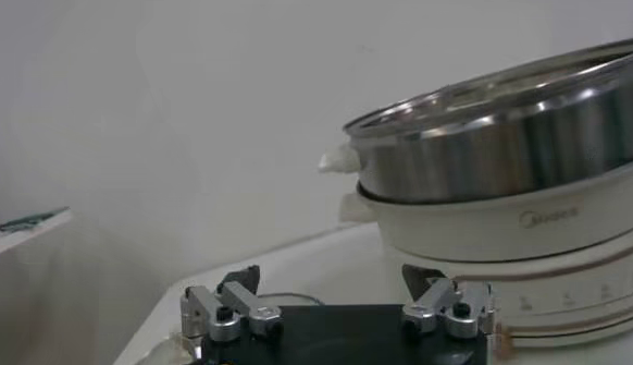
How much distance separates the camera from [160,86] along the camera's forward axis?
2.208ft

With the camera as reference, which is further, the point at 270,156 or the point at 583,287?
the point at 270,156

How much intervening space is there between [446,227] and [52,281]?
832 millimetres

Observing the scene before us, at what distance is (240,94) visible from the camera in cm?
67.7

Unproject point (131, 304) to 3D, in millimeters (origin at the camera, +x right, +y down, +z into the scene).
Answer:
(-404, 265, 766)

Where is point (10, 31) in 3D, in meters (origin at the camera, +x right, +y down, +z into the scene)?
(-0.563, -0.277, 0.650)

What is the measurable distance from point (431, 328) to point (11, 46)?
2.805ft

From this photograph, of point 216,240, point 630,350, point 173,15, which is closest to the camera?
point 630,350

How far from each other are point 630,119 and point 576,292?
132 mm

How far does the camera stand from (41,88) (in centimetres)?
67.1

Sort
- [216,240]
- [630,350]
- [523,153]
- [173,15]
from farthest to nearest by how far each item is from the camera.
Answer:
1. [216,240]
2. [173,15]
3. [630,350]
4. [523,153]

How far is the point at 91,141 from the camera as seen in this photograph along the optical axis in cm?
69.3

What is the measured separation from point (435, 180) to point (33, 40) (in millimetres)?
765

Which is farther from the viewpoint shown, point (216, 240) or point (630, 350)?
point (216, 240)

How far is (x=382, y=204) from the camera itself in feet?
1.12

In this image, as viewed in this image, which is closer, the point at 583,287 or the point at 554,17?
the point at 583,287

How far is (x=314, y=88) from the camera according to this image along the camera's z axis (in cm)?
67.6

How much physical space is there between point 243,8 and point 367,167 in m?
0.45

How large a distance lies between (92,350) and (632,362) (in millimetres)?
940

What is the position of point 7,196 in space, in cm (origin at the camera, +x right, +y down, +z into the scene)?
(-63.0, 2.9, 71.3)

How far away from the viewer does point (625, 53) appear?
1.141 feet

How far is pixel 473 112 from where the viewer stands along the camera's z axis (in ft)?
0.84

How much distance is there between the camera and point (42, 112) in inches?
26.79
